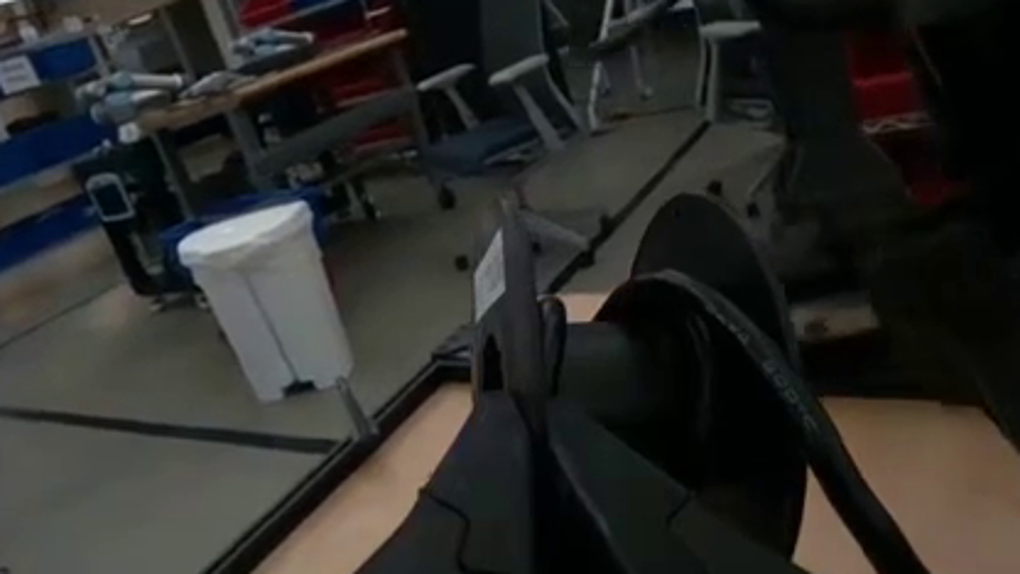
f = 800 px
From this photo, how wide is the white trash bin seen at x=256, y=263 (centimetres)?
Around 38.5cm

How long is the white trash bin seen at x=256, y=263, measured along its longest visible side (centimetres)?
Around 60.0cm

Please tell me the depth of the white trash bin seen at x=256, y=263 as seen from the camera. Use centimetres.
Around 254.8cm

